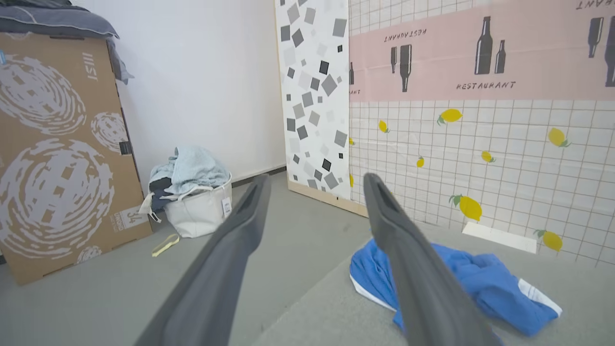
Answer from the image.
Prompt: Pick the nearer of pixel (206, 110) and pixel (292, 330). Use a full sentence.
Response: Comparing pixel (206, 110) with pixel (292, 330), the nearer to the camera is pixel (292, 330).

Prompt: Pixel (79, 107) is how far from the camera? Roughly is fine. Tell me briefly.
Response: By my estimate, pixel (79, 107) is 987 millimeters from the camera.

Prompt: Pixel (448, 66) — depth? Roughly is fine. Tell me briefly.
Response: Along the camera's viewing axis, pixel (448, 66) is 839 millimeters out.

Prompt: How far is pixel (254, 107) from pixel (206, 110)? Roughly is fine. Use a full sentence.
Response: Taking depth into account, pixel (254, 107) and pixel (206, 110) are 378 millimeters apart.

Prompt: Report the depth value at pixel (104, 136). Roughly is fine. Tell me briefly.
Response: The camera is separated from pixel (104, 136) by 1073 millimeters.

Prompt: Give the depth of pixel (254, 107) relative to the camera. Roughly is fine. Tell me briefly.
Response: From the lens, pixel (254, 107) is about 1856 millimeters away.

